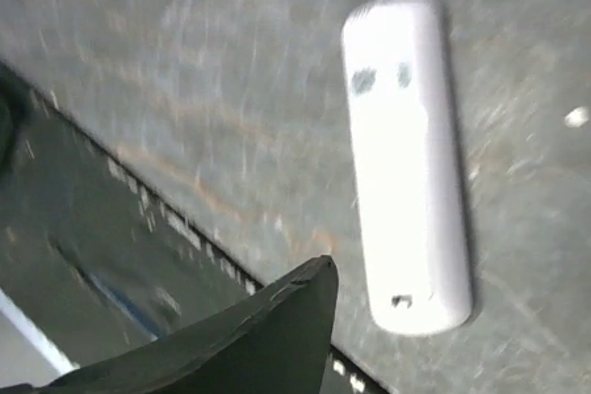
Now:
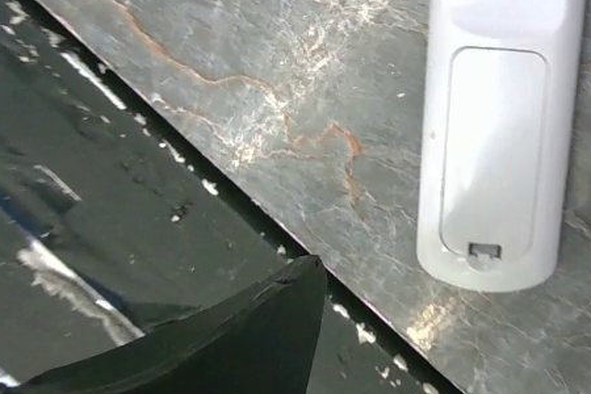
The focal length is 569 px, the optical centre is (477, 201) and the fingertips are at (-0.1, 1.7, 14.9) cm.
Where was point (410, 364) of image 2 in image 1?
out of view
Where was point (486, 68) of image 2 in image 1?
[386, 171]
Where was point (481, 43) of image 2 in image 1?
[378, 157]
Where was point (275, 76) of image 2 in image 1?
[280, 207]
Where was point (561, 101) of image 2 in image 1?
[438, 182]
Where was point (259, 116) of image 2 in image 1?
[273, 236]
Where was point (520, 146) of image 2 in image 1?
[415, 221]
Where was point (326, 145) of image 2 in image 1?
[314, 247]
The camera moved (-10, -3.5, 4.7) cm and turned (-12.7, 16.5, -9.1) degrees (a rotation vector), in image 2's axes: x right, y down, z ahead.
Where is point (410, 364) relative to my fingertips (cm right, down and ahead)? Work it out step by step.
Match in image 1: out of view, so can't triangulate
Depth ~ 20.6 cm
Right of the camera = (x - centre x) * depth / focal length = (410 - 477) * 20.6 / 569 = -2.4 cm
Down from the camera = (y - centre y) * depth / focal length = (364 - 201) * 20.6 / 569 = 5.9 cm
Offset = (right, down, depth) - fingertips = (-2.4, 5.9, 20.6) - (-0.1, 1.7, 14.9) = (-2.3, 4.2, 5.7) cm
Between the fingers? no
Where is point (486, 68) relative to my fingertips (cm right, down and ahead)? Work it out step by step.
Match in image 1: (386, 171)
Lens distortion: small
Corrected for the turn = (386, 171) rotated by (12.7, -16.5, 9.1) degrees = (214, 1)
Parallax in x = 214 - 486 = -272 px
Pixels from centre = 214 - 477 = -263 px
Depth = (focal length * move right - pixels from centre * move ahead) / parallax = (569 * (-10) - (-263) * 4.7) / (-272) = (-5690 - (-1236.1)) / (-272) = -4453.9 / (-272) = 16.4 cm
Right of the camera = (x - centre x) * depth / focal length = (486 - 477) * 16.4 / 569 = 0.3 cm
Down from the camera = (y - centre y) * depth / focal length = (68 - 201) * 16.4 / 569 = -3.8 cm
Offset = (right, down, depth) - fingertips = (0.3, -3.8, 16.4) - (-0.1, 1.7, 14.9) = (0.4, -5.5, 1.5) cm
Between the fingers? no
